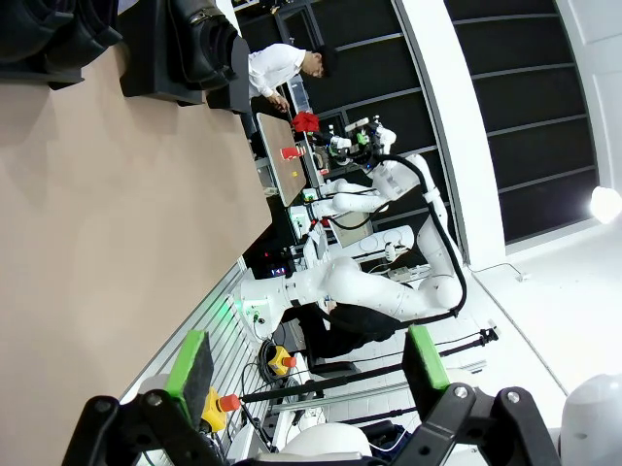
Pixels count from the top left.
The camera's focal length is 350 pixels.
Prompt: Distance from camera to the spot at pixel <453, 35>: does it exceed 5 ft? (Y/N)
Response: Y

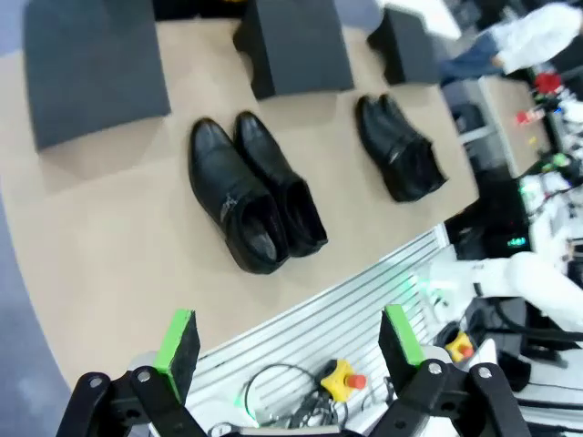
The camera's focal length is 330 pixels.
Prompt: Distance from camera to the spot at pixel <292, 157>: does it exceed 4 ft? (Y/N)
Response: N

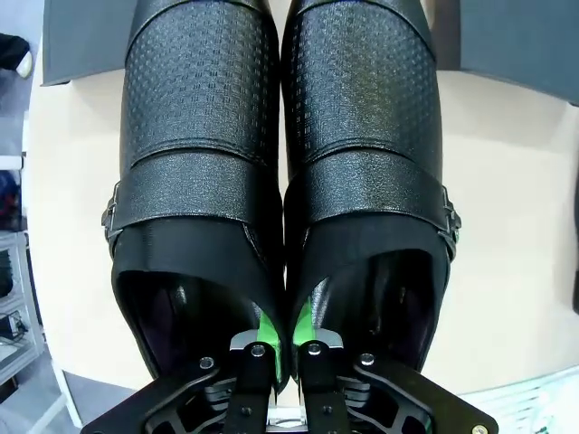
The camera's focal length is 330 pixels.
Prompt: Distance from camera to the spot at pixel <113, 379>: does it exceed 2 ft? (Y/N)
Response: N

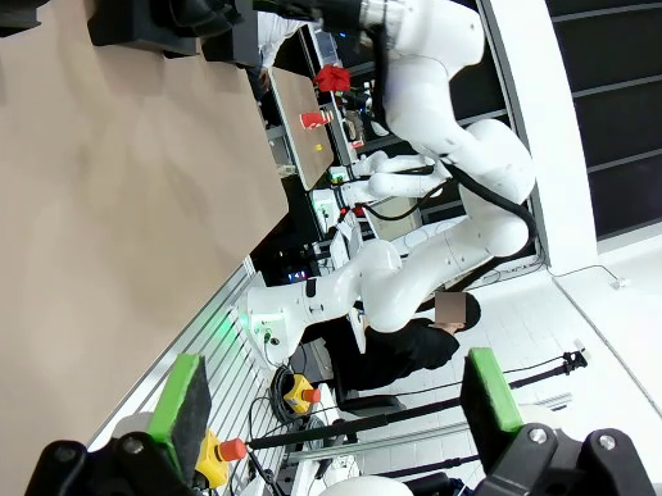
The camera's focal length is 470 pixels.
Prompt: Distance from camera to the spot at pixel <23, 39>: does it exceed 2 ft? (Y/N)
Response: N

